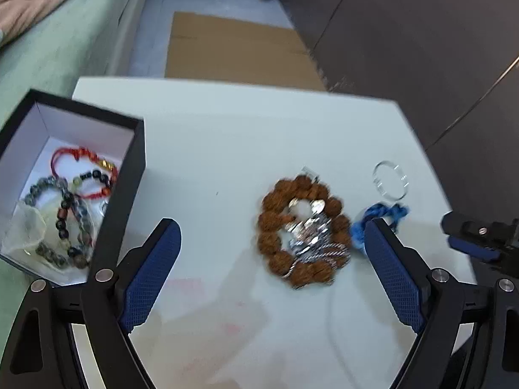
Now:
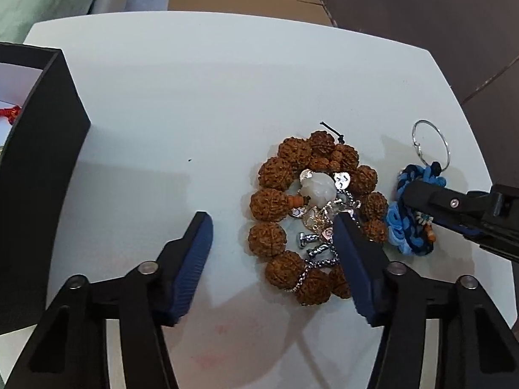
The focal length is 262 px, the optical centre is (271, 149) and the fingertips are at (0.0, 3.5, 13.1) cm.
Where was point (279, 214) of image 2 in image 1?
[276, 227]
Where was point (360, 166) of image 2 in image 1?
[330, 196]
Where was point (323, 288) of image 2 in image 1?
[306, 273]
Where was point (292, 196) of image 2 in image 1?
[284, 216]
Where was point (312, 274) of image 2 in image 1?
[298, 264]
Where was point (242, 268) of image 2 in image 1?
[253, 263]
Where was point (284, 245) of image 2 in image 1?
[280, 246]
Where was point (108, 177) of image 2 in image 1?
[145, 203]
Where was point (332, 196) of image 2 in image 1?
[311, 215]
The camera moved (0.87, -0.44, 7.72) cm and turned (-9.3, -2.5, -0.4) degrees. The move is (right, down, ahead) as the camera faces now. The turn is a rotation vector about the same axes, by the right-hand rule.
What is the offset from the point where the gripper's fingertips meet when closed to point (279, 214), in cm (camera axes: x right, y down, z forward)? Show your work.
Match in image 1: (276, 227)
Lens distortion: small
Without the rotation = (276, 227) rotated by (9.3, 2.5, 0.4) degrees = (287, 183)
Shift in y = 183 - 214 = -31 px
Pixels from centre = 183 - 149 = 34 px
Depth = (focal length · move down - pixels from centre · move ahead) / shift = (262 · (-0.44) - 34 · 7.72) / (-31) = (-115.28 - 262.48) / (-31) = -377.76 / (-31) = 12.2 cm
Right of the camera = (x - centre x) · depth / focal length = (279 - 271) · 12.2 / 262 = 0.4 cm
Down from the camera = (y - centre y) · depth / focal length = (214 - 149) · 12.2 / 262 = 3.0 cm
Offset = (right, down, depth) - fingertips = (0.4, 3.0, 12.2) - (0.0, 3.5, 13.1) = (0.4, -0.5, -0.9) cm
Between the fingers? yes
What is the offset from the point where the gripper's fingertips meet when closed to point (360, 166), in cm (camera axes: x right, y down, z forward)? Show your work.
Match in image 1: (330, 196)
Lens distortion: small
Without the rotation = (330, 196) rotated by (9.3, 2.5, 0.4) degrees = (341, 154)
Shift in x = 341 - 360 = -19 px
Pixels from centre = 341 - 271 = 70 px
Depth = (focal length · move right - pixels from centre · move ahead) / shift = (262 · 0.87 - 70 · 7.72) / (-19) = (227.94 - 540.4) / (-19) = -312.46 / (-19) = 16.4 cm
Right of the camera ≈ 5.8 cm
Down from the camera ≈ 1.1 cm
Offset = (right, down, depth) - fingertips = (5.8, 1.1, 16.4) - (0.0, 3.5, 13.1) = (5.8, -2.4, 3.3) cm
Between the fingers? no
